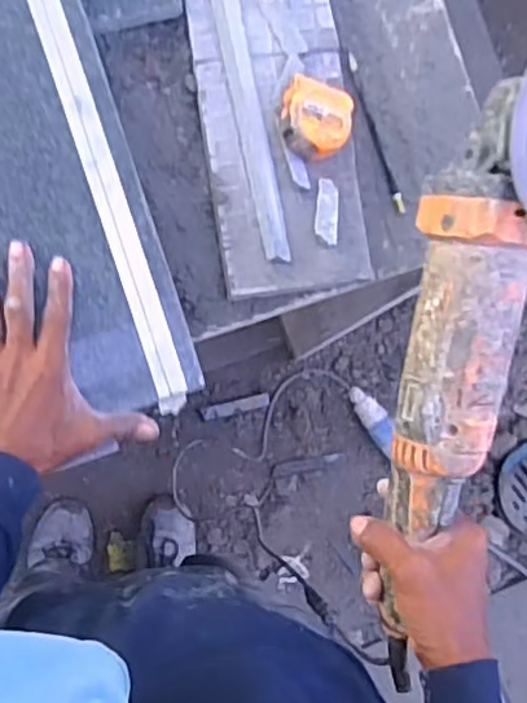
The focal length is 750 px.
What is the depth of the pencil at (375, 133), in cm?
67.7
